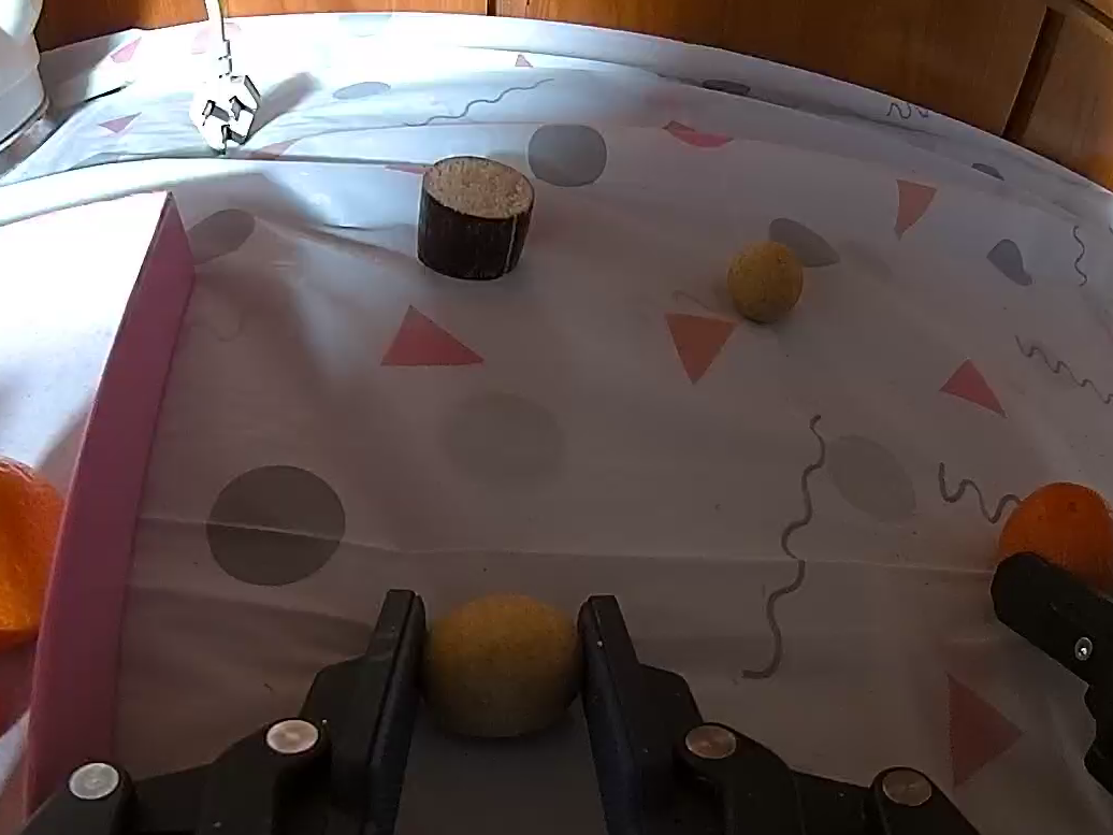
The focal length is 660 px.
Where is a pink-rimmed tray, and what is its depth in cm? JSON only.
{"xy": [117, 444], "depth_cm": 12.2}
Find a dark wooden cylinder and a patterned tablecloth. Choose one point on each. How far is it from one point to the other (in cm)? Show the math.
Dark wooden cylinder: at (477, 215), depth ≈ 18.4 cm
Patterned tablecloth: at (611, 422), depth ≈ 16.6 cm
Difference across the image ≈ 7.0 cm
Depth difference = 18.4 − 16.6 = 1.8 cm
Straight-line distance = √(difference across the image² + depth difference²) = √(7.0² + 1.8²) = 7.2 cm
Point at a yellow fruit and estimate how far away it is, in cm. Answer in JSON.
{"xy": [501, 664], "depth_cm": 10.1}
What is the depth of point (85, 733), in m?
0.087
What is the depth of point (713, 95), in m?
0.315
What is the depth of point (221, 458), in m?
0.145
